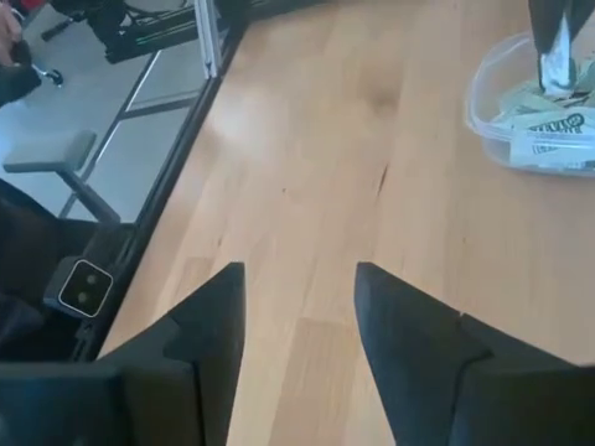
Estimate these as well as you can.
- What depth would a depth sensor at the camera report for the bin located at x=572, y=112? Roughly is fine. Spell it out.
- twenty-six centimetres
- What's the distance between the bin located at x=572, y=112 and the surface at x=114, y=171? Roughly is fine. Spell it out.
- two hundred three centimetres
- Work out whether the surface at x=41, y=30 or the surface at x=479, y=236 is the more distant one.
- the surface at x=41, y=30
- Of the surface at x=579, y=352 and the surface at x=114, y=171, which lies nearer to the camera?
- the surface at x=579, y=352
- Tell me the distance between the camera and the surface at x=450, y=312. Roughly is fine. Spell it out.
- eight centimetres
